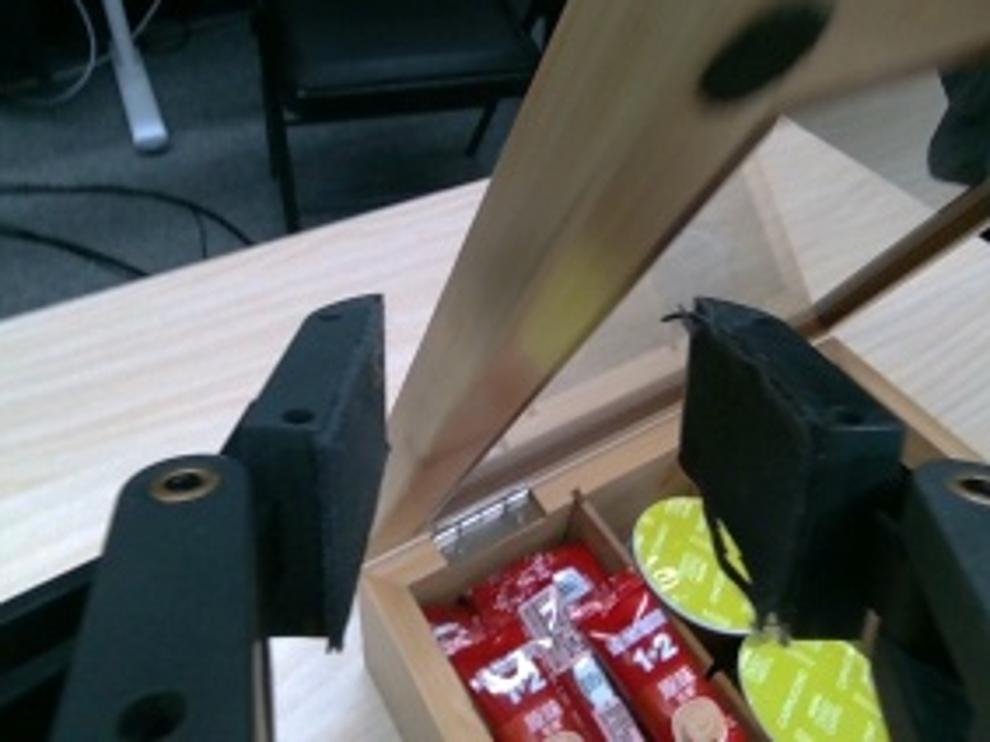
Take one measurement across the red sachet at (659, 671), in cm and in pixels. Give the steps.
Actual span ≈ 2.4 cm
Opposite edges: (623, 696), (690, 651)
Apparent span = sqrt((690 - 623)^2 + (696 - 651)^2) = 81 px
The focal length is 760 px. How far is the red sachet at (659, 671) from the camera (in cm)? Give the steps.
Distance from the camera = focal length * actual span / apparent span = 760 * 2.4 / 81 = 22.5 cm
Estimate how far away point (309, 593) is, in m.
0.08
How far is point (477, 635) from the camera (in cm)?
23.6
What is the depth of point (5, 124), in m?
1.69
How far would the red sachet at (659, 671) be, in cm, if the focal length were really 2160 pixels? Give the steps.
Distance from the camera = focal length * actual span / apparent span = 2160 * 2.4 / 81 = 64.0 cm
